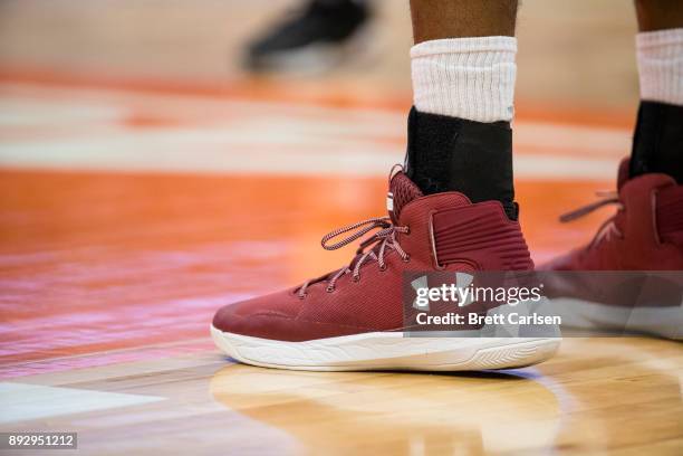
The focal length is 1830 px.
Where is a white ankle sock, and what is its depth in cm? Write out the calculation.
Position in the image: (465, 77)
Opposite edges: (412, 75), (513, 79)
Size in pixels = sqrt((513 - 412)^2 + (79 - 75)^2) = 101 px
Physical size ≈ 9.3 cm
Distance = focal length * physical size / size in pixels = 1830 * 9.3 / 101 = 168.5 cm
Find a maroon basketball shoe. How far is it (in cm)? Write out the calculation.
Position in the image: (375, 293)
Opposite edges: (221, 347), (526, 246)
Size in pixels = sqrt((526 - 221)^2 + (347 - 246)^2) = 321 px
Physical size ≈ 29.4 cm
Distance = focal length * physical size / size in pixels = 1830 * 29.4 / 321 = 167.6 cm
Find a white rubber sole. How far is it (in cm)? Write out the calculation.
Position in the image: (385, 353)
Opposite edges: (218, 347), (552, 353)
Size in pixels = sqrt((552 - 218)^2 + (353 - 347)^2) = 334 px
Physical size ≈ 30.5 cm
Distance = focal length * physical size / size in pixels = 1830 * 30.5 / 334 = 167.1 cm
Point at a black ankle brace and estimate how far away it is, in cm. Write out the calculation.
Position in the image: (461, 158)
Opposite edges: (409, 134), (511, 180)
Size in pixels = sqrt((511 - 409)^2 + (180 - 134)^2) = 112 px
Physical size ≈ 10.3 cm
Distance = focal length * physical size / size in pixels = 1830 * 10.3 / 112 = 168.3 cm
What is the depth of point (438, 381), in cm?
164.8
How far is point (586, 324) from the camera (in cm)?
192.3
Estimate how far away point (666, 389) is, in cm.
160.4
